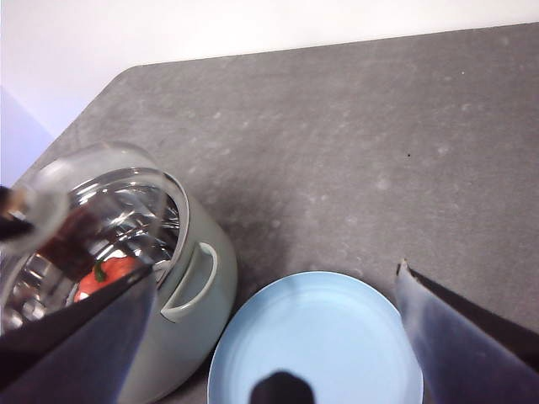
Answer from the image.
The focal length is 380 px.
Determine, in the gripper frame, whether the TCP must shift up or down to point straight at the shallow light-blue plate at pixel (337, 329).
Down

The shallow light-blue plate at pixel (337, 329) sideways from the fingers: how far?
Right 6.3cm

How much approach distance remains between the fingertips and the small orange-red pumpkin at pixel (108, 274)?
Approx. 24.3cm

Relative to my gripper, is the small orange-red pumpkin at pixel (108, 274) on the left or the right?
Left

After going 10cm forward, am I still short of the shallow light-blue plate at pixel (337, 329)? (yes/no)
Yes

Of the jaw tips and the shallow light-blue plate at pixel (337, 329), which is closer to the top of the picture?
The jaw tips

